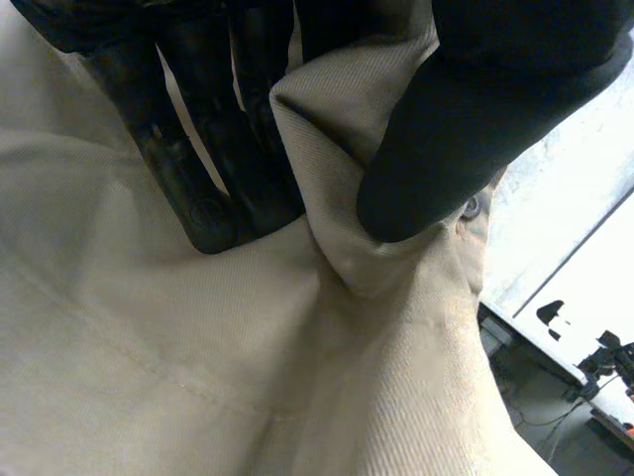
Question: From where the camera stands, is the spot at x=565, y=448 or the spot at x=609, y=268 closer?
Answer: the spot at x=565, y=448

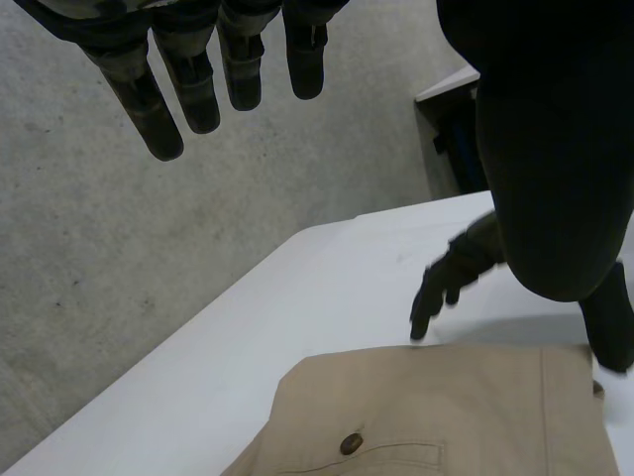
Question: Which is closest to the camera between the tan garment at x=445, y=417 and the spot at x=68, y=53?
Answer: the tan garment at x=445, y=417

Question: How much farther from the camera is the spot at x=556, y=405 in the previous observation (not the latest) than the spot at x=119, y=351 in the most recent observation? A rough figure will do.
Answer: 2 feet

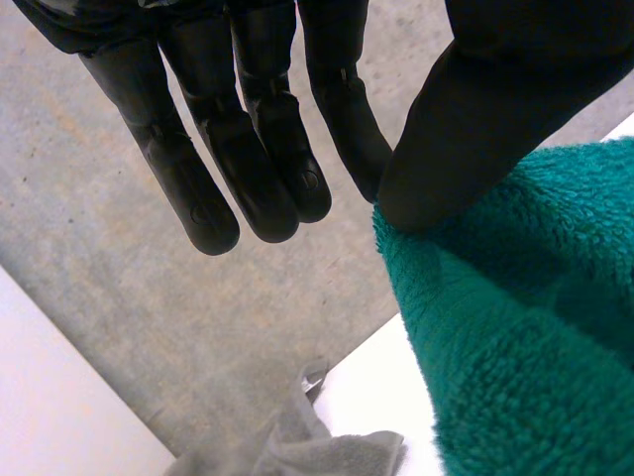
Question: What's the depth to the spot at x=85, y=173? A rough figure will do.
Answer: 2 feet

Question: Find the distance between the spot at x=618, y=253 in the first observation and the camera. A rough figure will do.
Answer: 7 feet

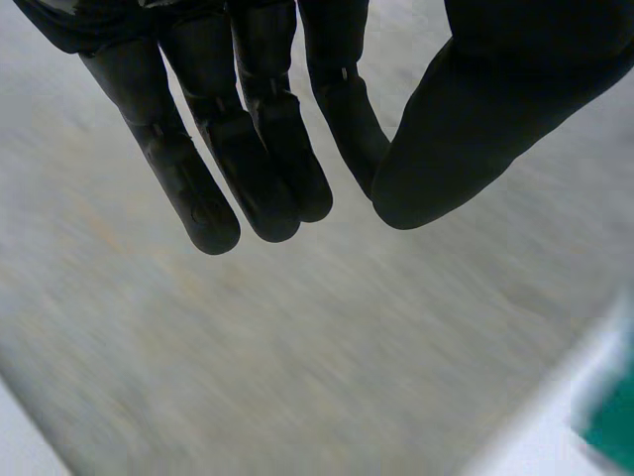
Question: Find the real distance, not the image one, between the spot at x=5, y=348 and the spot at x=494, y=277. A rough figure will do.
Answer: 2 feet

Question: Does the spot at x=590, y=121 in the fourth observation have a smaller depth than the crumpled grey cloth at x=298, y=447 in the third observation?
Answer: no

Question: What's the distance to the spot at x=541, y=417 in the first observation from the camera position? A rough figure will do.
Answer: 4 feet

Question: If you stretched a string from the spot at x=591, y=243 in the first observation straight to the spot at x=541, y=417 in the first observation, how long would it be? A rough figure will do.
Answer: 4 feet

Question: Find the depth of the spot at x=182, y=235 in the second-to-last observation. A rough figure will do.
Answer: 2 feet

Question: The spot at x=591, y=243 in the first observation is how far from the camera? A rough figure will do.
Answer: 7 feet

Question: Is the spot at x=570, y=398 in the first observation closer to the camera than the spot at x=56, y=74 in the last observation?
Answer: no

